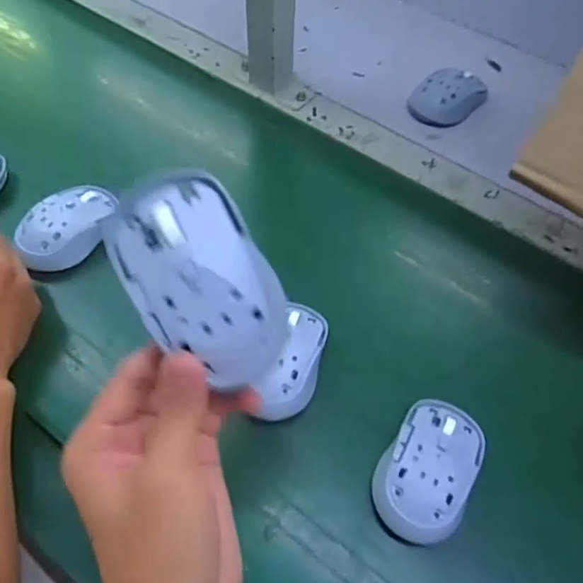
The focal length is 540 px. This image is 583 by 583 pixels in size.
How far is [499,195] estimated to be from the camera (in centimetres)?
53.9

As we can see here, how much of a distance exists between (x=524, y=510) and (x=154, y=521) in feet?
1.358

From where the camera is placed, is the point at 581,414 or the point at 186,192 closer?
the point at 186,192

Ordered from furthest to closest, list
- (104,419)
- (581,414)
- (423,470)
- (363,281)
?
(363,281)
(581,414)
(423,470)
(104,419)

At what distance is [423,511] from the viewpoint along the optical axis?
35.6 cm

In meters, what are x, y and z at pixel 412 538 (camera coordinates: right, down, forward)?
(0.080, 0.163, 0.356)

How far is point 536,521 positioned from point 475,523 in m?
0.067

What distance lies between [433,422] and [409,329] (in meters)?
0.201

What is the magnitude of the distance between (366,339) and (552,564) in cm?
27.5

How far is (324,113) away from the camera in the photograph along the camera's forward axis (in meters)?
0.596

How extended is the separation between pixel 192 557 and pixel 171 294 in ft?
0.356

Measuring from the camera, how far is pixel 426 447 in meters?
0.373

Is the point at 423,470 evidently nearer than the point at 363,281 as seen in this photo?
Yes

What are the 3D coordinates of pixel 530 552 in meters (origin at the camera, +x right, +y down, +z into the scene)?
(0.222, 0.243, 0.501)

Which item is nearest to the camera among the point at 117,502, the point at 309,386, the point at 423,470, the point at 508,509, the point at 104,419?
the point at 117,502

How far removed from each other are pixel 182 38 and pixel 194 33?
16mm

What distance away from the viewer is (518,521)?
0.509 m

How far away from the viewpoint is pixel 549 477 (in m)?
0.485

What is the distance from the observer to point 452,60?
0.645m

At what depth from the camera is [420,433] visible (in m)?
0.382

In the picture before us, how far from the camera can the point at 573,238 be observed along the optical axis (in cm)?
50.8

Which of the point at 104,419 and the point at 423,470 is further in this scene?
the point at 423,470

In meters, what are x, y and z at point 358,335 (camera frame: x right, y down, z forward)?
(0.077, 0.050, 0.623)
